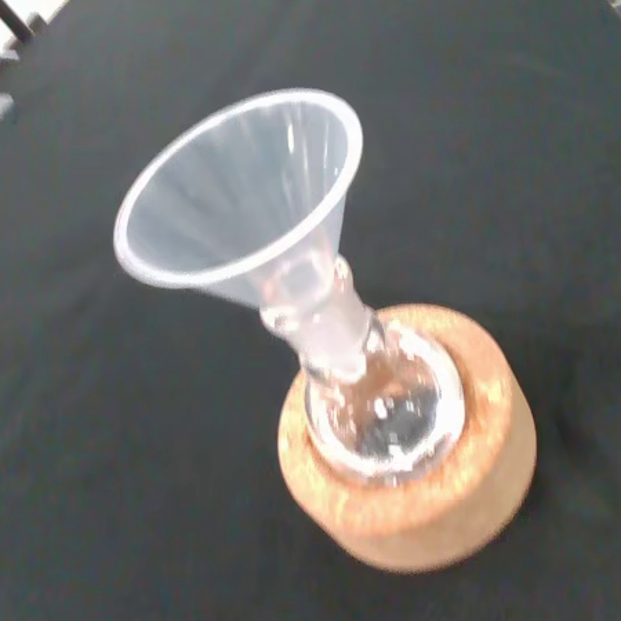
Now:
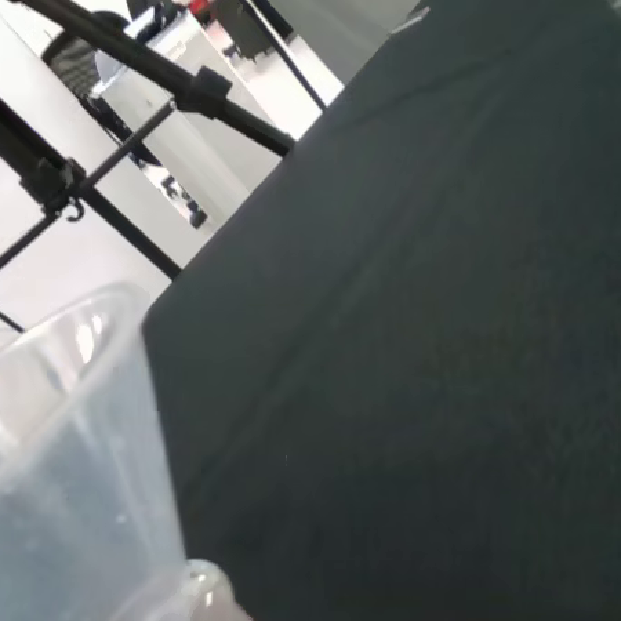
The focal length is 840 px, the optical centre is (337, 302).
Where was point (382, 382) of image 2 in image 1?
hidden
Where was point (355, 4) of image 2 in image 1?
out of view
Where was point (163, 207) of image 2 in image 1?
out of view
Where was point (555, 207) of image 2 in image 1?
[446, 23]
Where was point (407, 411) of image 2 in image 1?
hidden
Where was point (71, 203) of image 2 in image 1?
out of view
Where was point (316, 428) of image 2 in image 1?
hidden
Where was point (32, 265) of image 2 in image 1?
out of view
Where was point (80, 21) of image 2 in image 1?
out of view
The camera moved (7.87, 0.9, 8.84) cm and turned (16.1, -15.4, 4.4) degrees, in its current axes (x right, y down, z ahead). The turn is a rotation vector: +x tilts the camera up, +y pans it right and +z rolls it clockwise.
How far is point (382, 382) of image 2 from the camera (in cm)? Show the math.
Same point in image 1: hidden, so can't triangulate
Estimated depth ~ 32.3 cm
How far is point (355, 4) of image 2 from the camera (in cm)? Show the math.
Same point in image 1: out of view, so can't triangulate
Estimated depth ~ 181.8 cm
